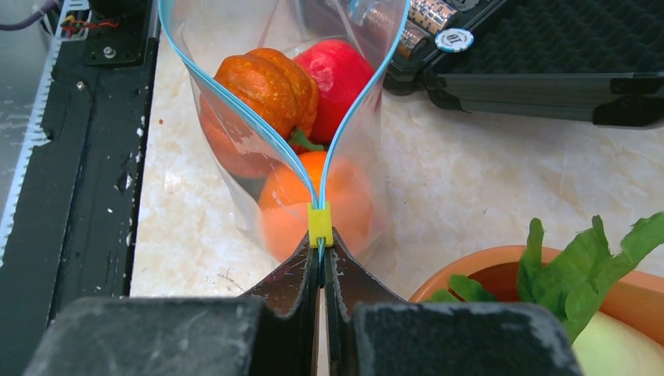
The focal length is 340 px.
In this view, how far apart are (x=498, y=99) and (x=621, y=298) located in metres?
0.18

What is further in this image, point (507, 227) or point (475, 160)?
point (475, 160)

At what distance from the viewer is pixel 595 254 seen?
5.25 inches

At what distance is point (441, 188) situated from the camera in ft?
1.20

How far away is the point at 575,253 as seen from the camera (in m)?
0.14

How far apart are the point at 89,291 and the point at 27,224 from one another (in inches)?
3.91

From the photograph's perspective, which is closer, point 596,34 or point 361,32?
point 596,34

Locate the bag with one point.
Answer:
(237, 197)

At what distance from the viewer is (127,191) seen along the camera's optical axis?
0.36m

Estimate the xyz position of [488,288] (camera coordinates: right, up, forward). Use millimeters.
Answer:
(81, -51, 174)

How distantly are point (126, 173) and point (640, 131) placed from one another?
594 millimetres

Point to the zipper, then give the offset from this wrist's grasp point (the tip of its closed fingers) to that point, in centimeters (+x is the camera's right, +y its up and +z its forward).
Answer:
(319,223), offset (0.0, 0.9, -3.1)

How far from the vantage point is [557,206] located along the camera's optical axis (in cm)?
36.0

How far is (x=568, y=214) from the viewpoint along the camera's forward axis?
0.36m

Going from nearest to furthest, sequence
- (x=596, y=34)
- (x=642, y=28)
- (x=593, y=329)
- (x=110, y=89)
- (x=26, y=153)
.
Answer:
(x=593, y=329)
(x=642, y=28)
(x=596, y=34)
(x=26, y=153)
(x=110, y=89)

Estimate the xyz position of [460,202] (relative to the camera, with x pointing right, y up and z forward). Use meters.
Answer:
(0.136, -0.013, 0.360)

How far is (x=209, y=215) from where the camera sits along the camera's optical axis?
0.35 meters

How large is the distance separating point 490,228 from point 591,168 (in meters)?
0.15

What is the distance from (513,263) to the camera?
0.543 feet
